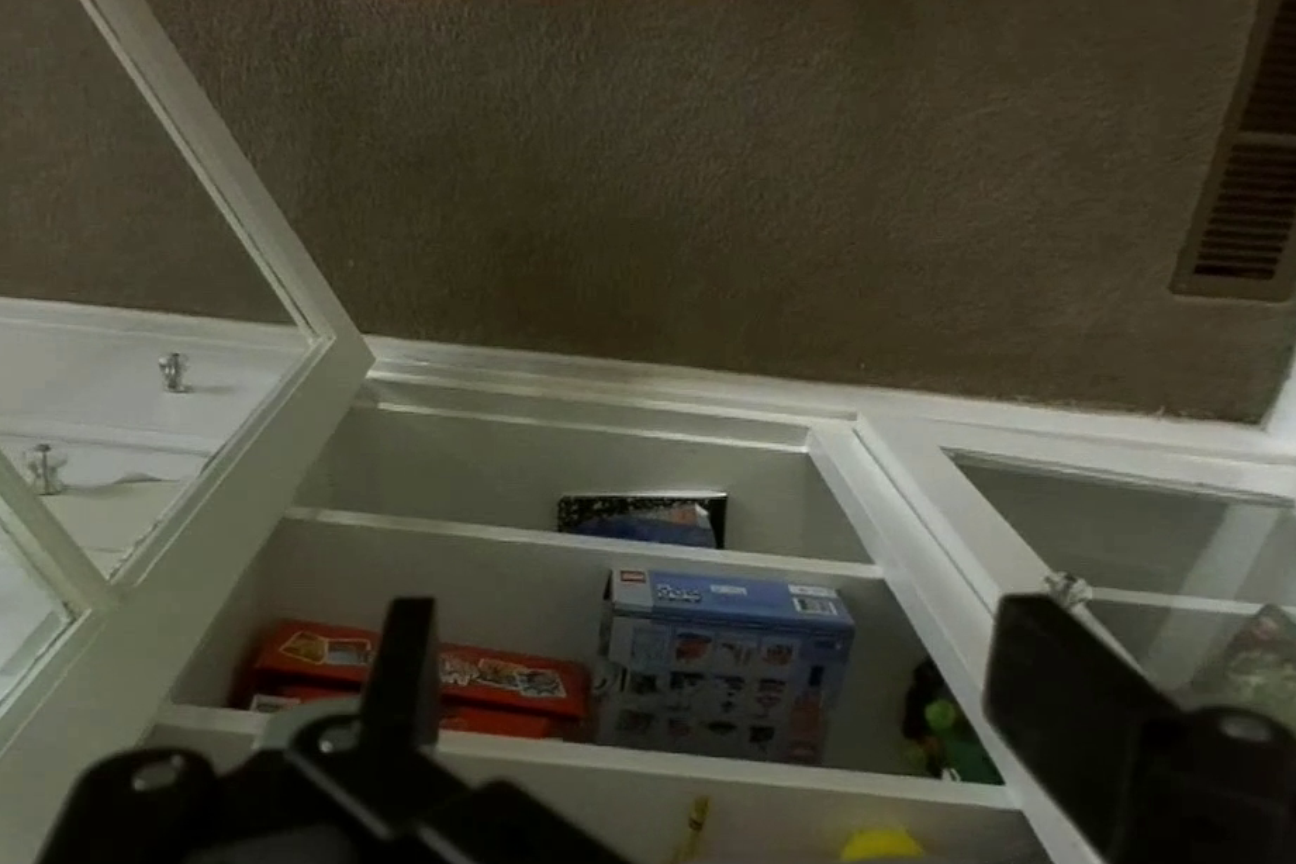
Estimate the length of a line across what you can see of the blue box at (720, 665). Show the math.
Real size ~ 19.7 cm
Edges: (603, 655), (841, 676)
Size in the image = sqrt((841 - 603)**2 + (676 - 655)**2) = 239 px
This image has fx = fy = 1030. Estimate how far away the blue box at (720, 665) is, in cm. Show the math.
Depth = focal length * real size / size in the image = 1030 * 19.7 / 239 = 84.9 cm
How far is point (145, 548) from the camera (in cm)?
59.4
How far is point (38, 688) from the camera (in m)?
0.470
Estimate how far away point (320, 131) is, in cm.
113.4
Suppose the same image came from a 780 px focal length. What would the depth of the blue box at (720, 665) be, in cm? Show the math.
Depth = focal length * real size / size in the image = 780 * 19.7 / 239 = 64.3 cm
